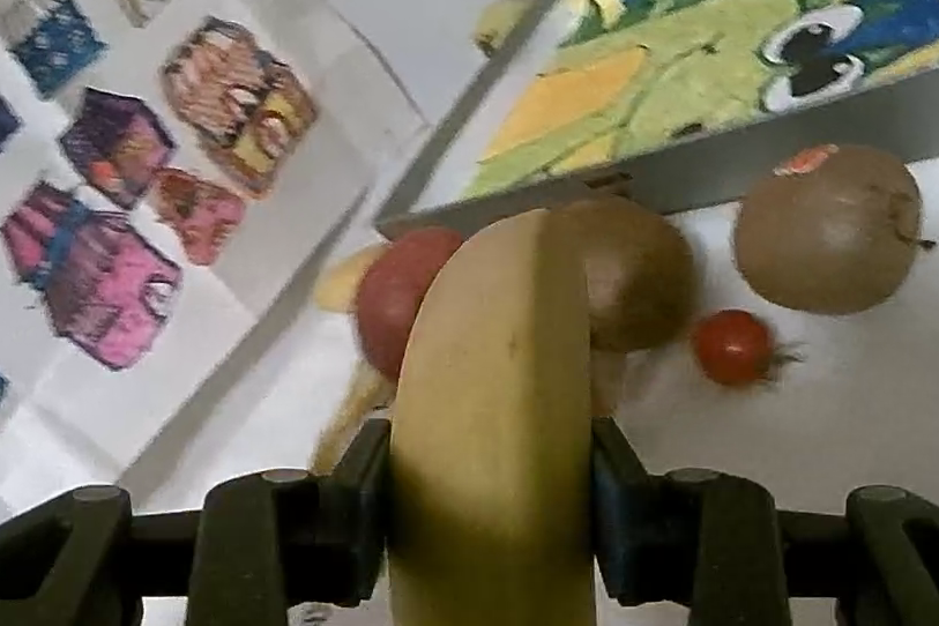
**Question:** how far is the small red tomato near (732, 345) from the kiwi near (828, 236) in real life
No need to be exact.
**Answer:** 5 cm

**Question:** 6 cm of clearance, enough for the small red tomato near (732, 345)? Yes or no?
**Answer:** yes

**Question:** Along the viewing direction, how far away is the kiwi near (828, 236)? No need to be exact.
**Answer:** 24 cm

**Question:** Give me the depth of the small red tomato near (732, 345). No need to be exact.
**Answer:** 26 cm

